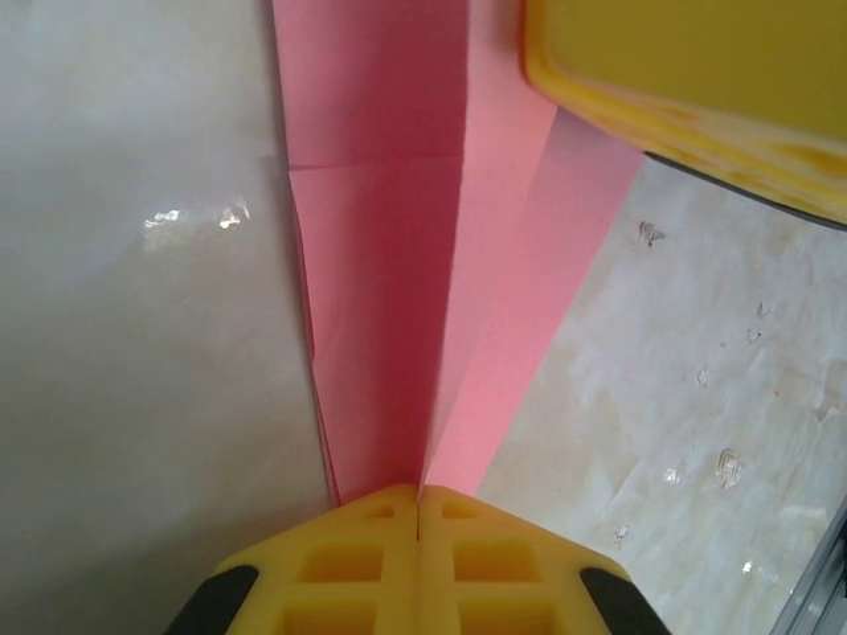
Gripper needs to face the paper near (401, 271). What's the shift across and up/down? I'd say 0.1 inches to the left and 1.7 inches up.
If we only count the gripper's forward direction, how far is the paper near (401, 271) from the fingertips? That'd be 0.4 inches.
